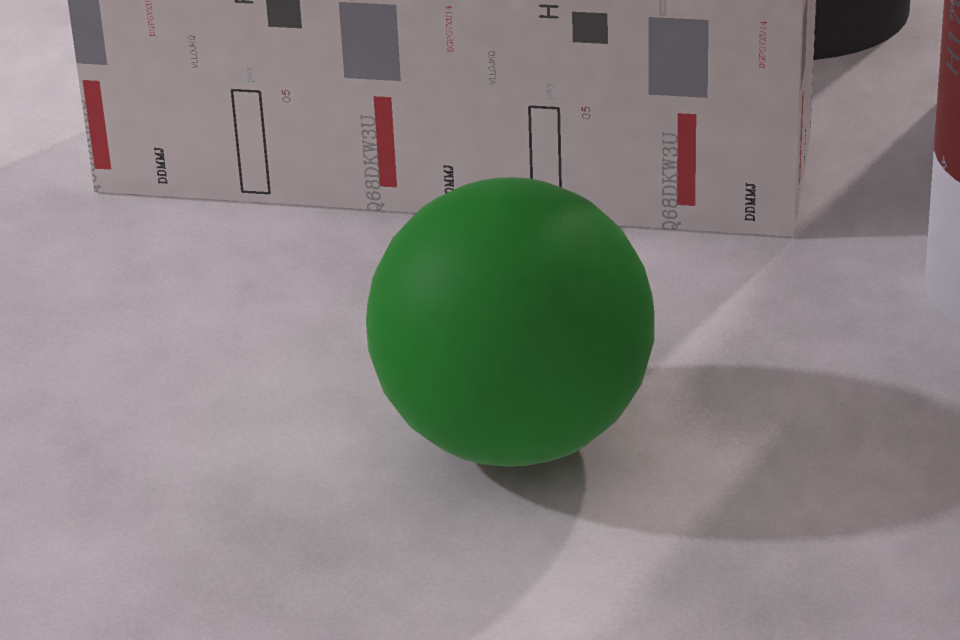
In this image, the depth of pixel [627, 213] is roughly 67 centimetres.
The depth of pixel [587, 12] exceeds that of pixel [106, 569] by 8 centimetres.
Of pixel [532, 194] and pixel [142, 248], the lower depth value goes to pixel [532, 194].
